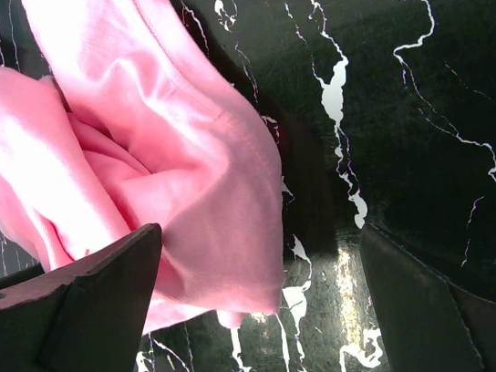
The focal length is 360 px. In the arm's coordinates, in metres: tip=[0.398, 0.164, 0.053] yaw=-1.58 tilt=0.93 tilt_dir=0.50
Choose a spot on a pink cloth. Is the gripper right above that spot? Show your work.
Pink cloth: at (160, 142)
Spot straight below the gripper: (272, 229)
Error right in the image ≈ -0.065 m
Error up in the image ≈ 0.039 m
Image right, in the arm's axes = (cos(yaw), sin(yaw)) = (cos(-1.58), sin(-1.58)) = (-0.009, -1.000)
Image up, in the arm's axes = (-sin(yaw), cos(yaw)) = (1.000, -0.009)
Move = error right × image right + error up × image up = -0.065 × (-0.009, -1.000) + 0.039 × (1.000, -0.009) = (0.040, 0.065) m
New position = tip + move = (0.398, 0.164) + (0.040, 0.065) = (0.438, 0.229) m
Distance to move = √(0.040² + 0.065²) = 0.076 m
Lined up (within 0.02 m)? 0.076 ≥ 0.02, so no
